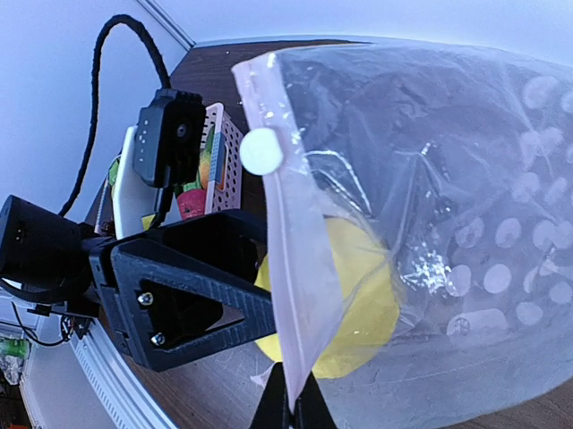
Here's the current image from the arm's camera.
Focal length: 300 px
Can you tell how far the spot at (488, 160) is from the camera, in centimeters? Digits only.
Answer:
29.7
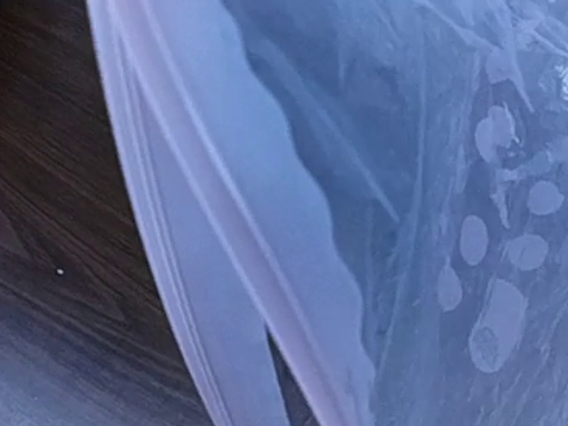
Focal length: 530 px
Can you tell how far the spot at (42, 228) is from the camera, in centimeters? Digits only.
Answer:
32.5
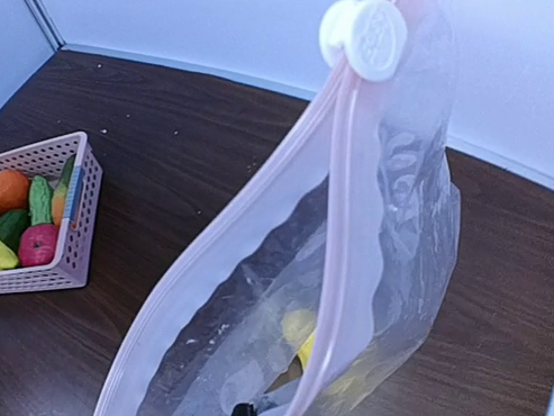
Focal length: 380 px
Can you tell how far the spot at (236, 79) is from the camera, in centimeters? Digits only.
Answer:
61.8
